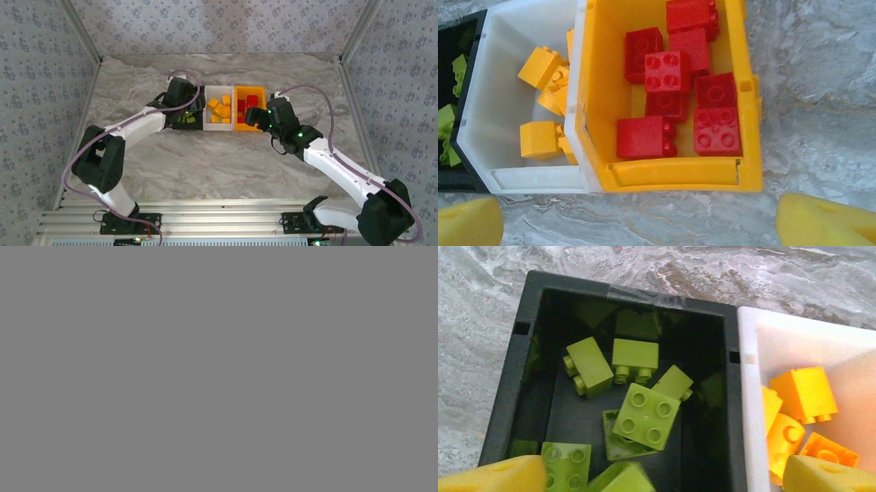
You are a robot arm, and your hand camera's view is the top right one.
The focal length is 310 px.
Compute the depth of the white bin at [509, 48] in camera coordinates. No need to be exact. Tell me briefly. I'd estimate 32 cm.
How much approach distance remains between the fingertips and the orange-yellow bricks at [542, 67]? No need to be exact. Tell me briefly. 23 cm more.
In the direction the gripper is pointing, how far off is the red bricks at [667, 72]? No need to be exact. Tell me briefly. 15 cm.
Quick one: is the orange-yellow bricks at [542, 67] leftward of the tool tip? Write 1 for yes and 0 for no. 1
How much left-right adjustment before the fingers are lined up with the white bin at [509, 48]? No need to be exact. Tell me briefly. Around 13 cm to the left.
